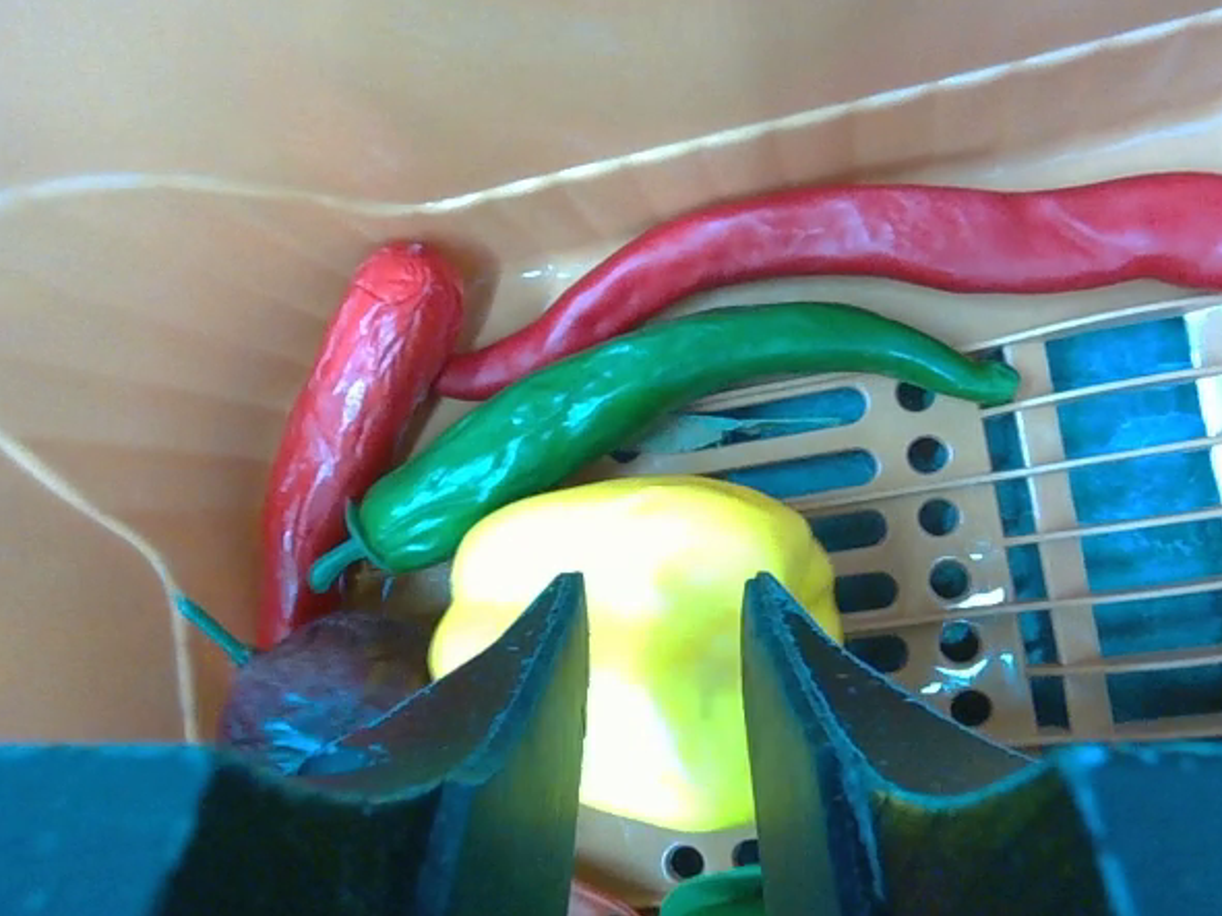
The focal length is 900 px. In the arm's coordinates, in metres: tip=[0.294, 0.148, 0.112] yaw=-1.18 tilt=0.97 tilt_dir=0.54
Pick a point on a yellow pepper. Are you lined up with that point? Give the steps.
Yellow pepper: pixel (668, 538)
Where the gripper would land if lowered vertically: (685, 585)
Error right in the image ~ -0.004 m
Error up in the image ~ 0.009 m
Image right, in the arm's axes = (cos(yaw), sin(yaw)) = (cos(-1.18), sin(-1.18)) = (0.381, -0.925)
Image up, in the arm's axes = (-sin(yaw), cos(yaw)) = (0.925, 0.381)
Move = error right * image right + error up * image up = -0.004 * (0.381, -0.925) + 0.009 * (0.925, 0.381) = (0.007, 0.007) m
New position = tip + move = (0.294, 0.148) + (0.007, 0.007) = (0.301, 0.155) m
Length of the move = sqrt(0.007**2 + 0.007**2) = 0.010 m
Lined up (within 0.02 m)? 0.010 < 0.02, so yes
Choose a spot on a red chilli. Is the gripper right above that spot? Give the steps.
Red chilli: pixel (402, 315)
Where the gripper would land if lowered vertically: (685, 585)
Error right in the image ~ -0.075 m
Error up in the image ~ 0.063 m
Image right, in the arm's axes = (cos(yaw), sin(yaw)) = (cos(-1.18), sin(-1.18)) = (0.381, -0.925)
Image up, in the arm's axes = (-sin(yaw), cos(yaw)) = (0.925, 0.381)
Move = error right * image right + error up * image up = -0.075 * (0.381, -0.925) + 0.063 * (0.925, 0.381) = (0.030, 0.093) m
New position = tip + move = (0.294, 0.148) + (0.030, 0.093) = (0.324, 0.241) m
Length of the move = sqrt(0.030**2 + 0.093**2) = 0.098 m
Lined up (within 0.02 m)? 0.098 >= 0.02, so no
